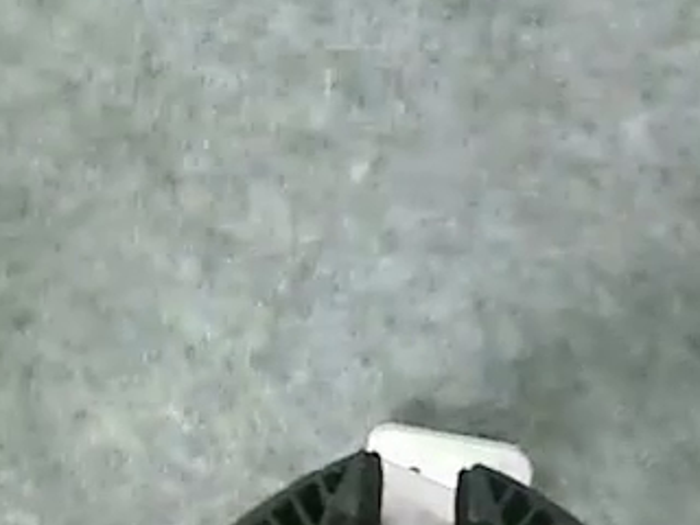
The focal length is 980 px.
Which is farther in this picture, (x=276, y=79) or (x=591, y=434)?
(x=276, y=79)

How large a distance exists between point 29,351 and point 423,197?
84mm

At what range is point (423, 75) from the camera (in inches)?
8.01

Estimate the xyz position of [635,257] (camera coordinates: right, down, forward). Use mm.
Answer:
(56, -1, 191)

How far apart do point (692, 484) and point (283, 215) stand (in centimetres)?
9.7

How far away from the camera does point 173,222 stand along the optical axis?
0.675ft

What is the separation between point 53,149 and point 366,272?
0.224 ft

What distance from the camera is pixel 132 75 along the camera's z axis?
0.696ft

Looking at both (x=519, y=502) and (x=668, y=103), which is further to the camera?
(x=668, y=103)

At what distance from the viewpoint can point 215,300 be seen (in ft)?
0.662

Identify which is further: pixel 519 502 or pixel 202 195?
pixel 202 195

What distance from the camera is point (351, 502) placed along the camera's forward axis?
0.113 m

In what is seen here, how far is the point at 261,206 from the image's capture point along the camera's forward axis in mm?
204

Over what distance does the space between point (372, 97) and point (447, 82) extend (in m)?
0.015

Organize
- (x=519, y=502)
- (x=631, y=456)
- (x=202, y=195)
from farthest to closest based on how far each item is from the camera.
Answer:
(x=202, y=195) > (x=631, y=456) > (x=519, y=502)

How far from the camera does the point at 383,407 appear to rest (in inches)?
7.60

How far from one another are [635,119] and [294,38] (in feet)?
0.234

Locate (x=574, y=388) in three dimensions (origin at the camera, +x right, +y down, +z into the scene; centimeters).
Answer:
(4.4, 2.4, 18.8)

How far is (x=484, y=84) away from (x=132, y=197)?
7.5cm

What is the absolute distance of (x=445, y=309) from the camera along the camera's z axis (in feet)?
0.638

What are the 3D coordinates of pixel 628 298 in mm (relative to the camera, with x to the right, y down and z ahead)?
(55, 7, 190)

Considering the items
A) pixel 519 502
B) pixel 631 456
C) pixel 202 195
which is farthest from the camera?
pixel 202 195

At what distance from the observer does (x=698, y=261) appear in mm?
189
